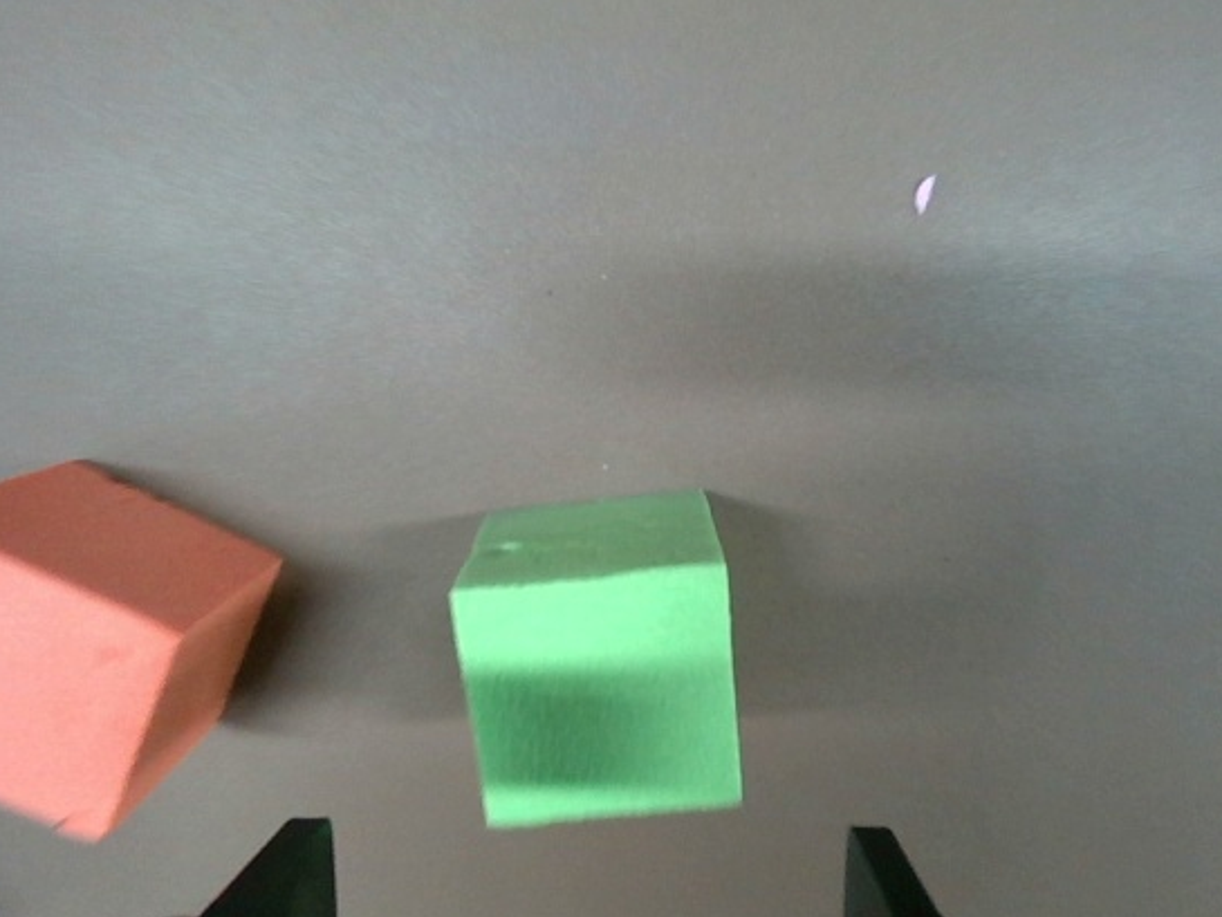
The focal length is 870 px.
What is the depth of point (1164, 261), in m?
0.228
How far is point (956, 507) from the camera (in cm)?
24.6
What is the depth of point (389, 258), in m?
0.224
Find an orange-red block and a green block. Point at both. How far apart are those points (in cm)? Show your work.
Orange-red block: at (77, 646), depth ≈ 18.9 cm
Green block: at (602, 660), depth ≈ 19.4 cm
Gap across the image ≈ 11.5 cm
Depth gap = 19.4 - 18.9 = 0.5 cm
Straight-line distance = sqrt(gap across the image^2 + depth gap^2) = sqrt(11.5^2 + 0.5^2) = 11.5 cm
